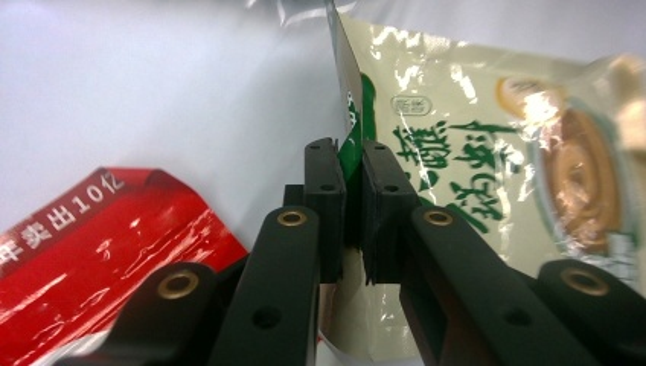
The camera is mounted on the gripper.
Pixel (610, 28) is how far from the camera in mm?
184
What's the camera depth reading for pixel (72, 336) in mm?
110
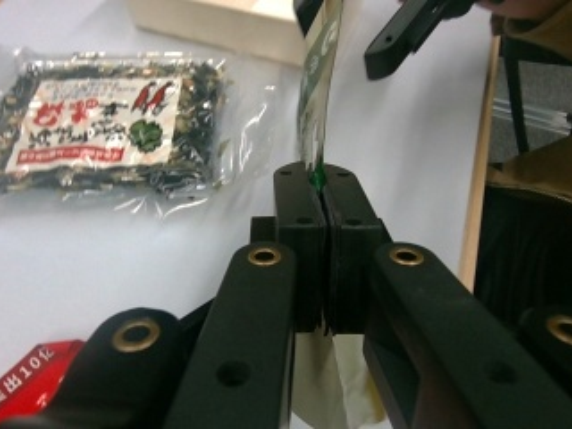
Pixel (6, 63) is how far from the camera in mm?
344
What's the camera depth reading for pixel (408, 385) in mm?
69
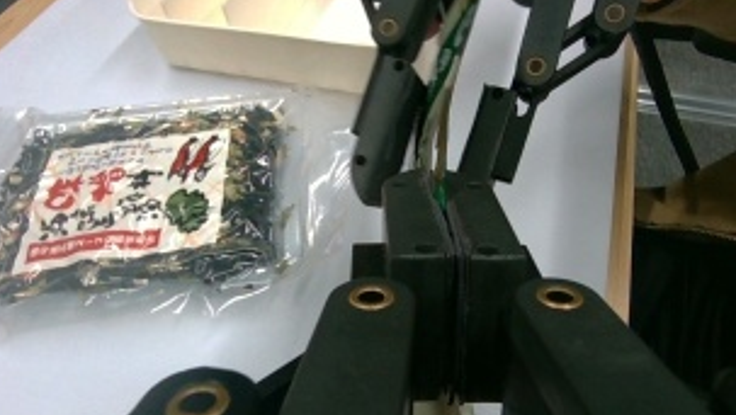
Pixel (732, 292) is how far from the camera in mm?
319
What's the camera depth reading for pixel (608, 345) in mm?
63
